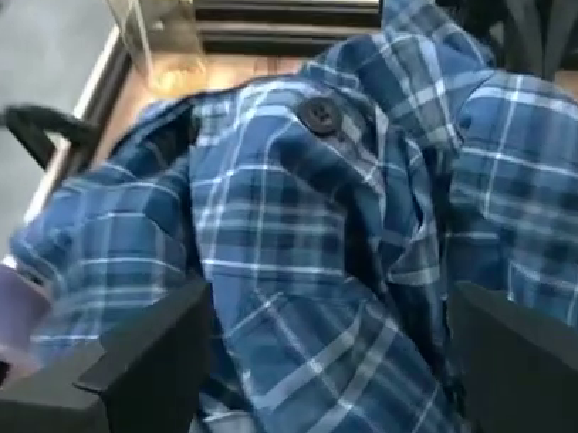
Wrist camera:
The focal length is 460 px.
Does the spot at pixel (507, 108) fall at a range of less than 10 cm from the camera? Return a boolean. False
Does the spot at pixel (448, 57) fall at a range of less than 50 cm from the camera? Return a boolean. True
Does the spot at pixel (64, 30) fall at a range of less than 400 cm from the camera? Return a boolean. True
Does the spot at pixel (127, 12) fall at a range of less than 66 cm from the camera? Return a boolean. True
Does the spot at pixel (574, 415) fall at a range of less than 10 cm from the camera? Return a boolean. True
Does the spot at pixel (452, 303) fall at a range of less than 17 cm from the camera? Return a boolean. True
